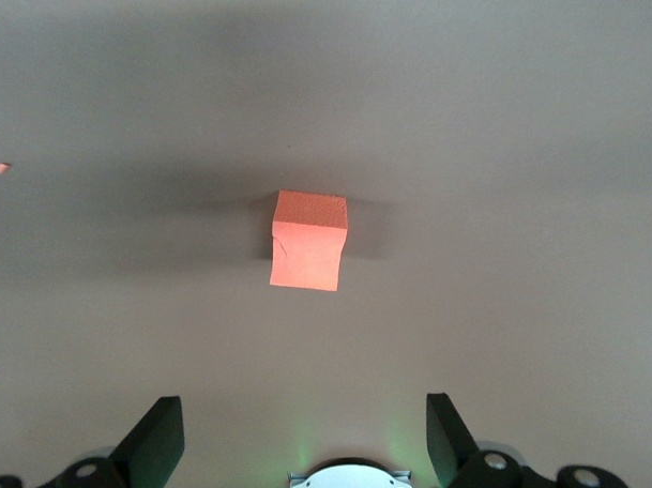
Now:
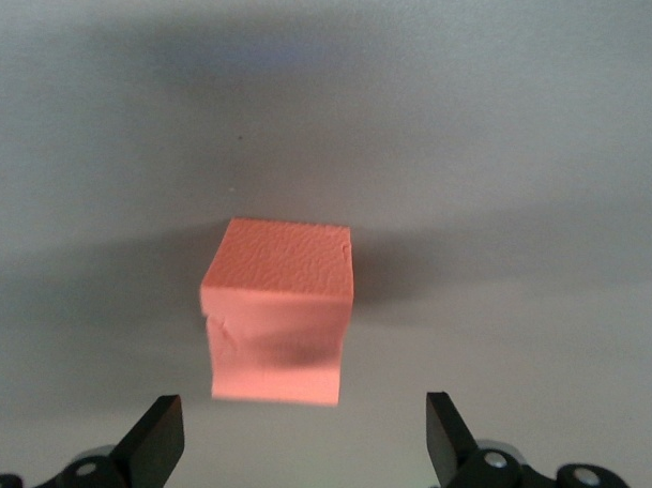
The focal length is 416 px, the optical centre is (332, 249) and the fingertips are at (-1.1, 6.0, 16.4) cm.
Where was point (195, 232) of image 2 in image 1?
[257, 197]
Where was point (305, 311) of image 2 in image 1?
[322, 236]
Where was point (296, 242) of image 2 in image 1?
[317, 203]
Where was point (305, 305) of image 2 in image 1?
[323, 232]
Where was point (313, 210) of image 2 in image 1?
[325, 187]
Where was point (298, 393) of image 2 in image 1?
[316, 283]
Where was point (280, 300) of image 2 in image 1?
[311, 229]
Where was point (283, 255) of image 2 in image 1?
[311, 208]
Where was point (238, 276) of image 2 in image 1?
[290, 217]
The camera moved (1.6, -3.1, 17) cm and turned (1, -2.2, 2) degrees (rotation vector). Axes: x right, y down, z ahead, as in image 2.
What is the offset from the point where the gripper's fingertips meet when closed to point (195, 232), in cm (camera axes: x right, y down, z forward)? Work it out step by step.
Same point in image 1: (257, 197)
Lens distortion: small
Without the rotation = (257, 197) rotated by (-1, 2.2, -2) degrees = (272, 207)
Shift in x = 272 - 195 = 77 px
Pixels from centre = 272 - 332 = -60 px
Depth = (focal length * move right - pixels from centre * move ahead) / shift = (416 * 1.6 - (-60) * 17) / 77 = (665.6 - (-1020)) / 77 = 1685.6 / 77 = 21.9 cm
Right of the camera = (x - centre x) * depth / focal length = (195 - 332) * 21.9 / 416 = -7.2 cm
Down from the camera = (y - centre y) * depth / focal length = (232 - 249) * 21.9 / 416 = -0.9 cm
From the fingertips = (right, down, depth) - fingertips = (-7.2, -0.9, 21.9) - (-1.1, 6.0, 16.4) = (-6.1, -6.9, 5.5) cm
Would closing now pinch that exact spot? no
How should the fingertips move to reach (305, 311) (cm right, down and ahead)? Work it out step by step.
Same point in image 1: (322, 236)
Lens distortion: small
Without the rotation = (322, 236) rotated by (-1, 2.2, -2) degrees = (338, 243)
Shift in y = 243 - 311 = -68 px
Pixels from centre = 243 - 249 = -6 px
Depth = (focal length * move down - pixels from centre * move ahead) / shift = (416 * (-3.1) - (-6) * 17) / (-68) = (-1289.6 - (-102)) / (-68) = -1187.6 / (-68) = 17.5 cm
Right of the camera = (x - centre x) * depth / focal length = (305 - 332) * 17.5 / 416 = -1.1 cm
Down from the camera = (y - centre y) * depth / focal length = (311 - 249) * 17.5 / 416 = 2.6 cm
From the fingertips = (right, down, depth) - fingertips = (-1.1, 2.6, 17.5) - (-1.1, 6.0, 16.4) = (0.0, -3.4, 1.1) cm
Would closing now pinch that exact spot? no
